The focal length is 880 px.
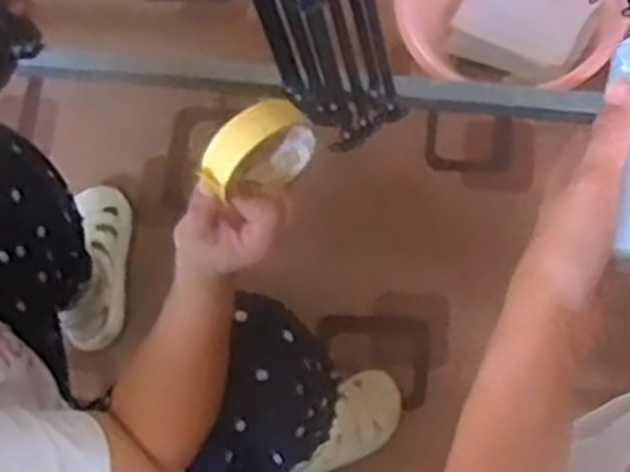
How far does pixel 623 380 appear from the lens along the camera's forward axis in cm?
124.7

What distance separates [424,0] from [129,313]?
68.5cm

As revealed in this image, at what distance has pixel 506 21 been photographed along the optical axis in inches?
54.97

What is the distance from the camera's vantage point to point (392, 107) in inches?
31.29

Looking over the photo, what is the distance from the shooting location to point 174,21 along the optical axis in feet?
5.14

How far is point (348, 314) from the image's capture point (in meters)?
1.38

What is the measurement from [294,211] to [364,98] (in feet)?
1.91

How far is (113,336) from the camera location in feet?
4.82

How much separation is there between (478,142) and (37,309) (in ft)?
2.15

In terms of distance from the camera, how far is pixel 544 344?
0.35 meters

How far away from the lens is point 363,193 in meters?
1.37

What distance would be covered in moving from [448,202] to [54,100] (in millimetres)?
701

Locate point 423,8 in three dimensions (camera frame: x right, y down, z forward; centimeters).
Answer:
(18.7, -37.6, 144.1)

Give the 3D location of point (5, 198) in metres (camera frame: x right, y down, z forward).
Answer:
(-0.325, -0.043, 1.077)

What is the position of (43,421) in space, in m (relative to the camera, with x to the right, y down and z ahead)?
(-0.213, 0.154, 0.800)

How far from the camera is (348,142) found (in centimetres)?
78.9
